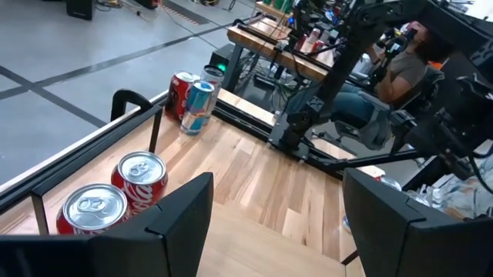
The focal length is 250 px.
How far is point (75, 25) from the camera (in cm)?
287.6
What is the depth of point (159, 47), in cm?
322.7
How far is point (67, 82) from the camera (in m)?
2.044
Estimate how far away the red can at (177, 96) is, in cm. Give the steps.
True span ≈ 13.0 cm
Opposite edges: (170, 117), (186, 71)
Span in pixels = √((186 − 170)² + (117 − 71)²) = 49 px
Depth = focal length × true span ÷ span in pixels = 250 × 13.0 ÷ 49 = 66.3 cm
